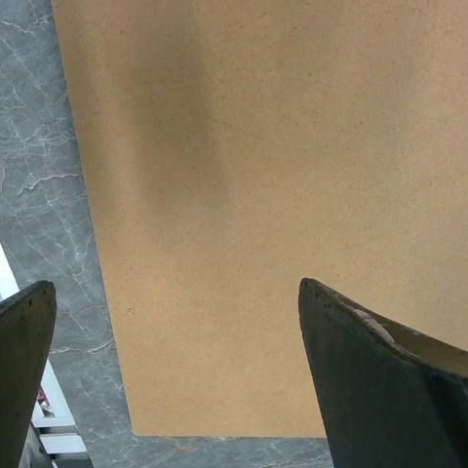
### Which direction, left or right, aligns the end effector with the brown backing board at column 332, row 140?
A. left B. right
B. right

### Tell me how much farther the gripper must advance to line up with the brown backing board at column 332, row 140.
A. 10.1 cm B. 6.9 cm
B. 6.9 cm

